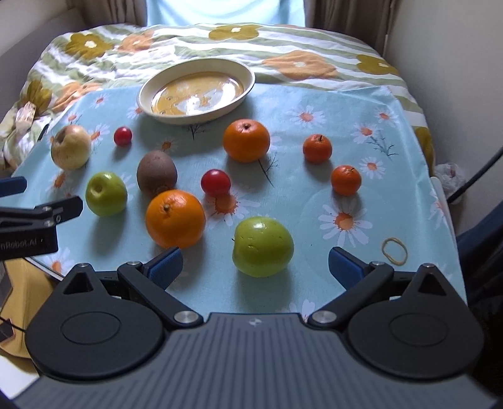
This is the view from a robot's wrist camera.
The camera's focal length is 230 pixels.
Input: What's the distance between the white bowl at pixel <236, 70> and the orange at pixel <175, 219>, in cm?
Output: approximately 31.2cm
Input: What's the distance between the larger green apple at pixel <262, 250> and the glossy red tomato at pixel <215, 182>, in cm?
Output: approximately 10.0cm
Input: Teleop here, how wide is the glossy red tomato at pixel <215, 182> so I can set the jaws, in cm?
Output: approximately 3.2cm
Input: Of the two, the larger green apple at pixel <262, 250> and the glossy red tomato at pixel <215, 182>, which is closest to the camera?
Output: the larger green apple
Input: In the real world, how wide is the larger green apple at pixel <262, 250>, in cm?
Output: approximately 5.1cm
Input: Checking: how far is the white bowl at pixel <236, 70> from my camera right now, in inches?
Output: approximately 15.1in
